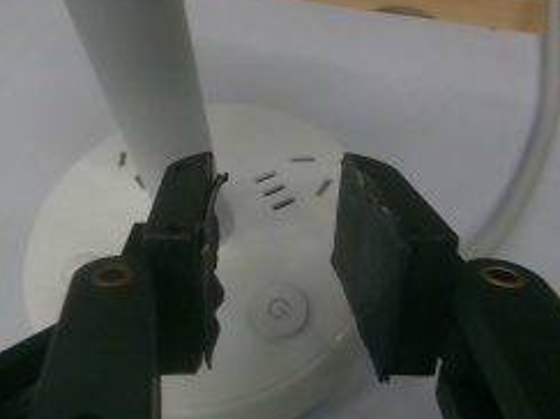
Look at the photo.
how wide would u say the round button at (x=277, y=305) is
Answer in a sentence.

It measures about 16 millimetres.

